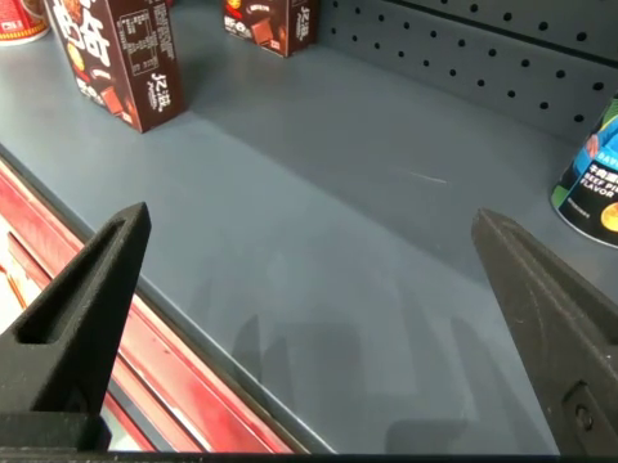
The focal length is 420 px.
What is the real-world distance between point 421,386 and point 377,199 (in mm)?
128

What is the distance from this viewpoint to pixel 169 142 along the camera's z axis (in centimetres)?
32.7

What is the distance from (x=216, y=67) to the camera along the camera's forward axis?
404 mm

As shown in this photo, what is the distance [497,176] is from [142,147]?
0.876 feet

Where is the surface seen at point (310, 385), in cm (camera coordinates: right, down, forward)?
(0.1, 7.5, 20.6)

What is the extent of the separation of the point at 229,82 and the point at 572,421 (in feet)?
1.22

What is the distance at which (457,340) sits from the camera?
0.23 m

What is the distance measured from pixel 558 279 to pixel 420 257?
0.537 feet

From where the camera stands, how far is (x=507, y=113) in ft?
1.20

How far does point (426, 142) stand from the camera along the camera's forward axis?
0.34 meters

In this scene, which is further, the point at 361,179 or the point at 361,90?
the point at 361,90

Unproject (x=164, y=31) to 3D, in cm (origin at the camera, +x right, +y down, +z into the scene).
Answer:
(-10.8, -15.0, 30.8)

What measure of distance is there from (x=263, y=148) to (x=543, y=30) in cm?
22.7

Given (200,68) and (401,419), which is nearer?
(401,419)

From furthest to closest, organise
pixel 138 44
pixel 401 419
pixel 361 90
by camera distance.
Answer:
pixel 361 90 → pixel 138 44 → pixel 401 419

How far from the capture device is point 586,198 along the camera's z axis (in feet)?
0.89

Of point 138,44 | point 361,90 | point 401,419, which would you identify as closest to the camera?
point 401,419

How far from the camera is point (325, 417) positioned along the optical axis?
0.645 ft

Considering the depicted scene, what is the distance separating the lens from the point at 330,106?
1.202 ft

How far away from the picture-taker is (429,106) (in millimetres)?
370

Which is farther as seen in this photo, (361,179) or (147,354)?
(361,179)

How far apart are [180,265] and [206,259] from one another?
0.051ft

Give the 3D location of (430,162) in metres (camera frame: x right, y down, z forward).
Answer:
(0.089, -0.051, 0.319)
